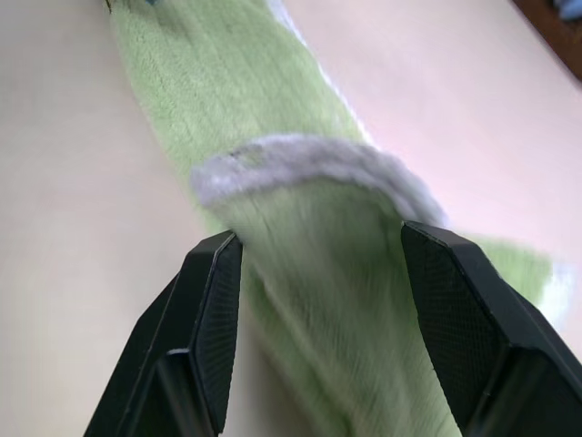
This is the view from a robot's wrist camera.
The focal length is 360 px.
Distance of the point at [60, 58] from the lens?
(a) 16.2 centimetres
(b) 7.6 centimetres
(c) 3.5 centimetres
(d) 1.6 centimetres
a
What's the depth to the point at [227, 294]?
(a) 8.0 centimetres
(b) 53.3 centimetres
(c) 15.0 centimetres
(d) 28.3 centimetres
a
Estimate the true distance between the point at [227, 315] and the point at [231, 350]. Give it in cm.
0.8 centimetres
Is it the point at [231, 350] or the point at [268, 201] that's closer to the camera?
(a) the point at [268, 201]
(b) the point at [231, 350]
b
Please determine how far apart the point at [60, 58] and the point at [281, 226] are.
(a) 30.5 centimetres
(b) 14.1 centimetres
b
